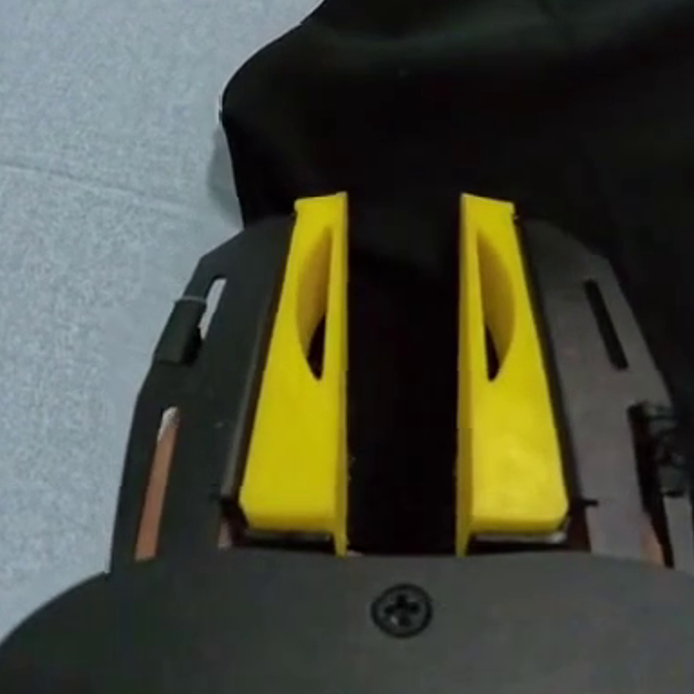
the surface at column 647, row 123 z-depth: 159 mm
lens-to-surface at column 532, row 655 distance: 50 mm
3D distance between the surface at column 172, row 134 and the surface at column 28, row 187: 64 mm
